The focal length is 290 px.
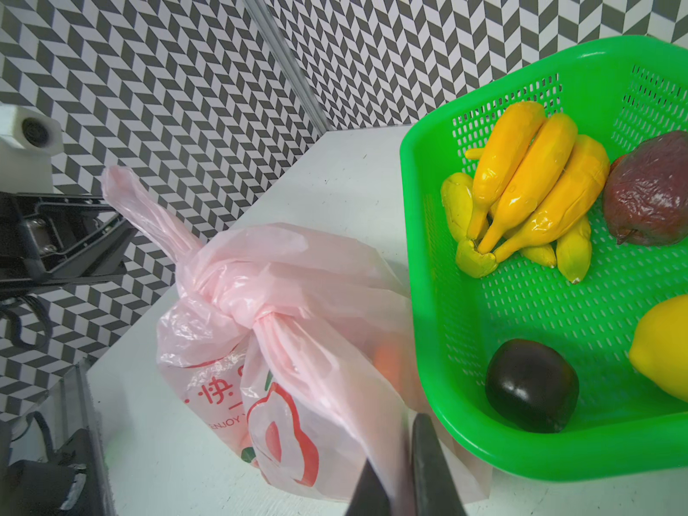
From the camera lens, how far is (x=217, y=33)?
69.2 centimetres

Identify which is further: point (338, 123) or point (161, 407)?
point (338, 123)

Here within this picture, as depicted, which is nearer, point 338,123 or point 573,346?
point 573,346

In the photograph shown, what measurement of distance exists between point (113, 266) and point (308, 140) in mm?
651

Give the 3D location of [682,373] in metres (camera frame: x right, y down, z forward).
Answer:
(0.181, 0.058, 0.123)

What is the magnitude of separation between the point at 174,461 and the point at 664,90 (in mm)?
600

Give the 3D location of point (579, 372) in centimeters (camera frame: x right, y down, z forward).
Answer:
(17.3, 7.9, 18.3)

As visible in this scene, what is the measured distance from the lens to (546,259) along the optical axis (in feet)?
0.76

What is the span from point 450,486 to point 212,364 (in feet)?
0.50

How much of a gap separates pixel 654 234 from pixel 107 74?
82.2cm

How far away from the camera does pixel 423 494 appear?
0.06 meters

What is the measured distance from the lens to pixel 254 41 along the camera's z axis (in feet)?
2.42

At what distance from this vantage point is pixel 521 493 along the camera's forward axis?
0.17 metres

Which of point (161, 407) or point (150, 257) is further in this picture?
point (150, 257)

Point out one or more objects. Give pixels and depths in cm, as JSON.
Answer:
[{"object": "black round fruit", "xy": [531, 383], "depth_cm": 15.5}]

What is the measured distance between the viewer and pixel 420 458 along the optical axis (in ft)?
0.22

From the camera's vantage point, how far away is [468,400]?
0.14m

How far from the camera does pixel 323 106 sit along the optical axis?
0.79 metres
